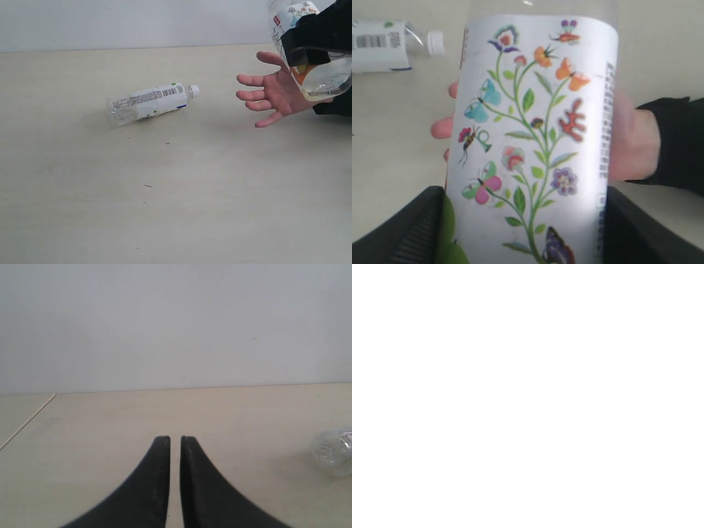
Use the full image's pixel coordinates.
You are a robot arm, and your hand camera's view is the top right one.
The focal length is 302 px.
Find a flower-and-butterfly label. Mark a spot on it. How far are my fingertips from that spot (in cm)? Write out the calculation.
Where the fingertips would meet: at (518, 205), depth ≈ 12.0 cm
Flower-and-butterfly label: at (532, 143), depth ≈ 9.0 cm
Forward = object depth − fingertip depth = 9.0 − 12.0 = -3.0 cm
Right of the fingertips ≈ 0.5 cm
Down from the fingertips ≈ -2.6 cm
Distance = √(forward² + right² + down²) = √((-3.0)² + 0.5² + (-2.6)²) = 4.0 cm
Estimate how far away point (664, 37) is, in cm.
43.3
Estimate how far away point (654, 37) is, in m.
0.433
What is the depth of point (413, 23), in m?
0.417
